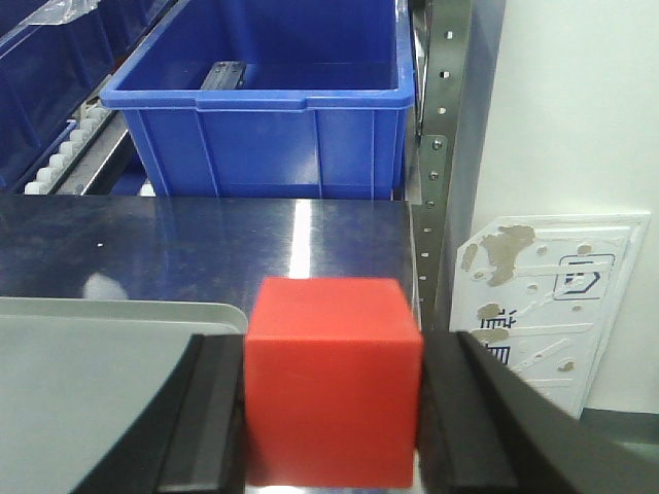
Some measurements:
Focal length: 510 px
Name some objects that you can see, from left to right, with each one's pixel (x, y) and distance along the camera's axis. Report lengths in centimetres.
blue plastic bin: [46, 72], 80.1 cm
gray tray: [75, 375], 41.3 cm
blue plastic bin: [323, 102], 54.6 cm

